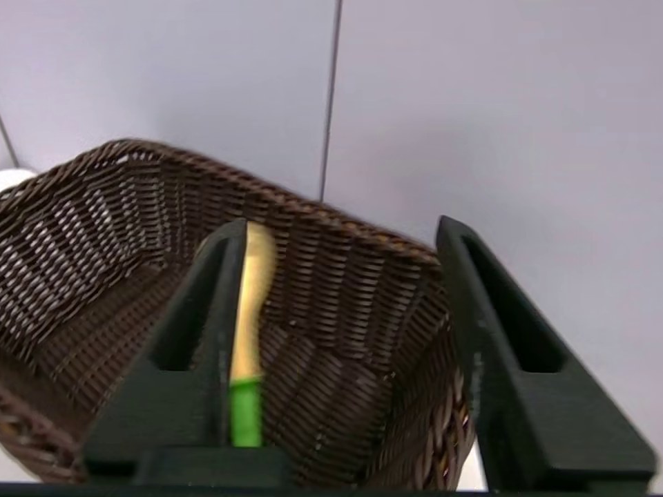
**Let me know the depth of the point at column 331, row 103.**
Close to 27.9cm.

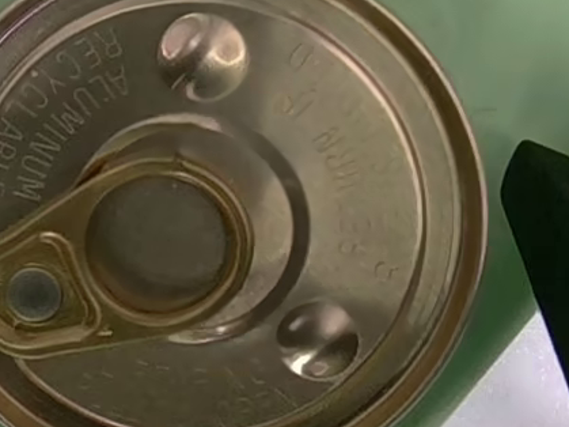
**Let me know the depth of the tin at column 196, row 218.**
Close to 10.7cm.

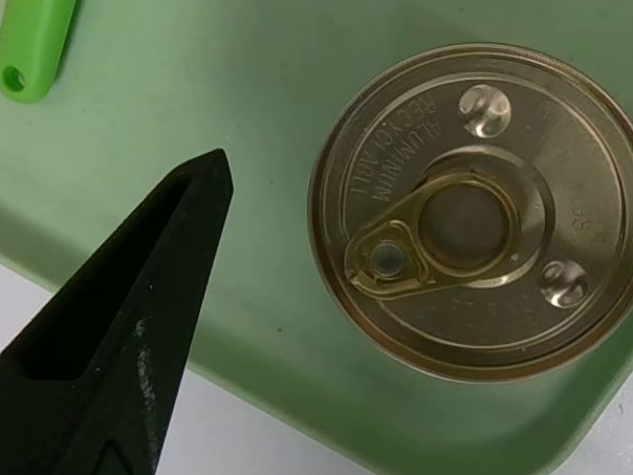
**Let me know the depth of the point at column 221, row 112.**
Close to 17.7cm.

